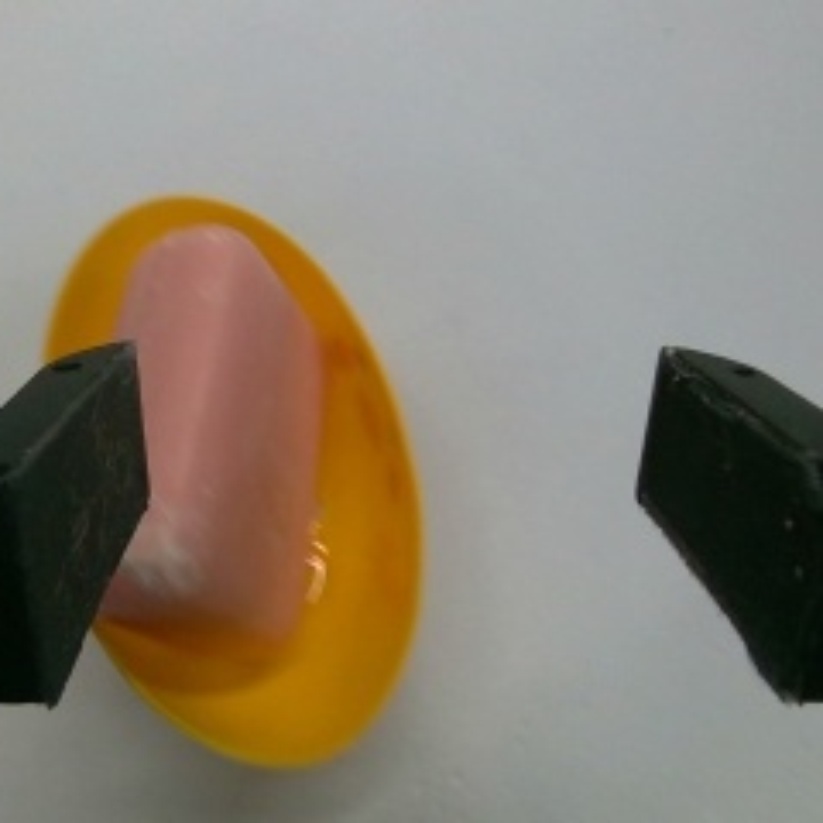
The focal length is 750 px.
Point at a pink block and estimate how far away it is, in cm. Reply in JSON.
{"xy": [217, 327], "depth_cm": 14.1}
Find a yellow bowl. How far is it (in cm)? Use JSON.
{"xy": [279, 711], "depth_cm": 14.2}
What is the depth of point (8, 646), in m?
0.075
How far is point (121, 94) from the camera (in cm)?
27.3
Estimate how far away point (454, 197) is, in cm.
26.3
